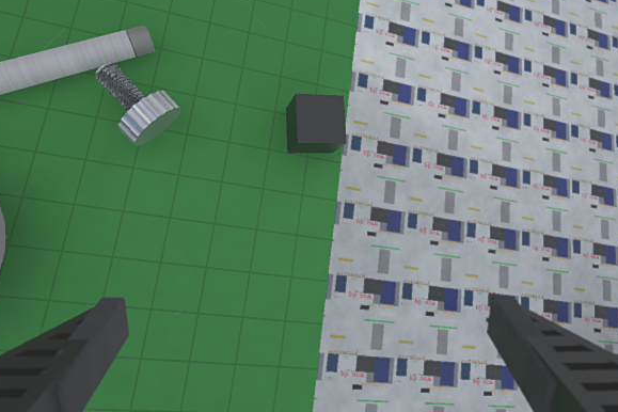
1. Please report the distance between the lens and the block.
0.300 m
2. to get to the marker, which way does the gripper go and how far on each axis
left by 0.159 m, up by 0.050 m and forward by 0.200 m
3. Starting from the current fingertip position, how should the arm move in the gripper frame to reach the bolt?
left by 0.105 m, up by 0.020 m and forward by 0.178 m
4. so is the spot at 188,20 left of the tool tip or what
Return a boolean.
true
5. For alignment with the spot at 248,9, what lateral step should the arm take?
left by 0.050 m
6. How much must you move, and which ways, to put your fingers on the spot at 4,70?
left by 0.190 m, up by 0.044 m and forward by 0.187 m
